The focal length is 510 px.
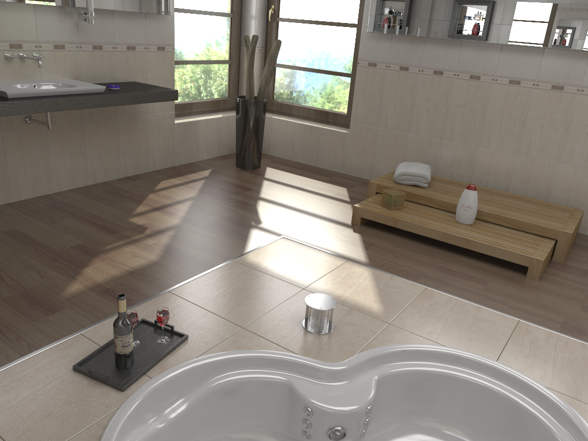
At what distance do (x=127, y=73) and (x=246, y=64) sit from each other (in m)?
1.58

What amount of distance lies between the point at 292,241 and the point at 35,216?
5.56 feet

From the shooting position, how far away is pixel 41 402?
70.6 inches

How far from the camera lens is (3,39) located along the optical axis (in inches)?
127

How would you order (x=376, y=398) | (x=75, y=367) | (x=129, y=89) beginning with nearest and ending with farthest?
(x=75, y=367), (x=376, y=398), (x=129, y=89)

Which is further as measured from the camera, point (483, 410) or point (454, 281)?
point (454, 281)

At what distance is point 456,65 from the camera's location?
4.10 meters

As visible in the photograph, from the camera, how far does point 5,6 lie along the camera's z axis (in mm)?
3175

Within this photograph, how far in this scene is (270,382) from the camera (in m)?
2.10

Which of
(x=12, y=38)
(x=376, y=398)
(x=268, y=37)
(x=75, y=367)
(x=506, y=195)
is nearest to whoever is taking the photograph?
(x=75, y=367)

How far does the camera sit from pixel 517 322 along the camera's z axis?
2571 millimetres

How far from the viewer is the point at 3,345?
207cm

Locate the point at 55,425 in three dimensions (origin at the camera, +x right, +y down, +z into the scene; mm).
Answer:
(-798, 685, 1704)

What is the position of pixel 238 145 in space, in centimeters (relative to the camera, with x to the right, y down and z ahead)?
(-52, -70, 476)

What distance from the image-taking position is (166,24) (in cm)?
421

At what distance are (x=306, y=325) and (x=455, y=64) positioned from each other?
2.75m

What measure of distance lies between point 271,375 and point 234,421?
265mm

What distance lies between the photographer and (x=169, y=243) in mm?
3121

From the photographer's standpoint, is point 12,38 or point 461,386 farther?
point 12,38

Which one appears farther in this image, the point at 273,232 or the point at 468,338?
the point at 273,232

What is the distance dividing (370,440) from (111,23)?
336cm

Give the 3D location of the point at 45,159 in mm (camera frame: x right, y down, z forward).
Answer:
(-1788, -440, 3666)

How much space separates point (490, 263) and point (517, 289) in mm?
342
